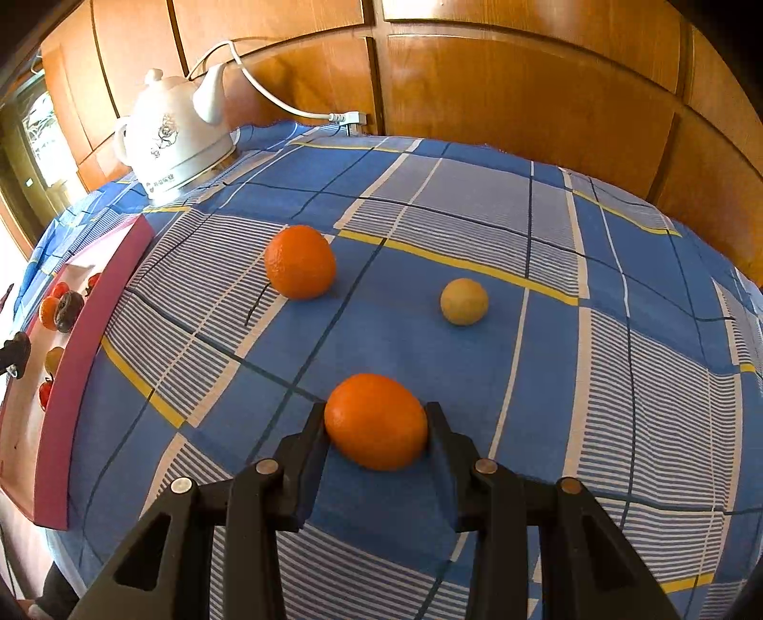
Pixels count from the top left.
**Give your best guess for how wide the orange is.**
about 4.0 cm

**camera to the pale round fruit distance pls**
about 13.6 cm

